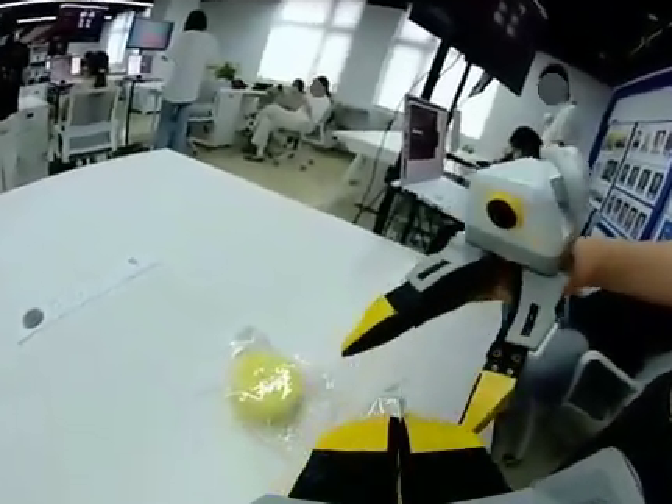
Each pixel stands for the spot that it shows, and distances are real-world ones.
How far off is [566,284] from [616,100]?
4.521 meters

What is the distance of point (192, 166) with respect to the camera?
3.141 ft

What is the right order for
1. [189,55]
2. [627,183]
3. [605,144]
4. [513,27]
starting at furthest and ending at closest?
[605,144], [189,55], [627,183], [513,27]

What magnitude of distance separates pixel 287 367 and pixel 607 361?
3.259 ft

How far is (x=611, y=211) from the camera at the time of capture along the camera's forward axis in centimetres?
228.8

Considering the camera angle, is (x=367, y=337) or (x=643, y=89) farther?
(x=643, y=89)

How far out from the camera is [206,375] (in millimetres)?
352

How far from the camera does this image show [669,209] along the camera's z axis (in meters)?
1.321

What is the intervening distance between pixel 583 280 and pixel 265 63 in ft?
19.119

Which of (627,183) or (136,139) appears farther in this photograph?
(136,139)

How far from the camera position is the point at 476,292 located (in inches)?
9.33

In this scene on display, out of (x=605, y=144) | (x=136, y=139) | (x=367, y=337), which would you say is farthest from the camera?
(x=136, y=139)

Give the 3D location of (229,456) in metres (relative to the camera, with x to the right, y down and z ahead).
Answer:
(-0.114, 0.197, 0.270)

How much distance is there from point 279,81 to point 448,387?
551.1 cm

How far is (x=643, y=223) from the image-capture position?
1.656m

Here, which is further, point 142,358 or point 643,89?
point 643,89

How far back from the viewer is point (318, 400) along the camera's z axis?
0.360 m

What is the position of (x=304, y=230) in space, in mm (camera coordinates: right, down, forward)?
(-71, -49, 740)

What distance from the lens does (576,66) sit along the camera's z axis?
2982 mm

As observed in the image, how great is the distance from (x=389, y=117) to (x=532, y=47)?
3825 millimetres

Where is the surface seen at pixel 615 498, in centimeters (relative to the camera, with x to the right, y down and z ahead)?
(22.1, 21.3, 14.0)

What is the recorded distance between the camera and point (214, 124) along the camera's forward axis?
369.1cm
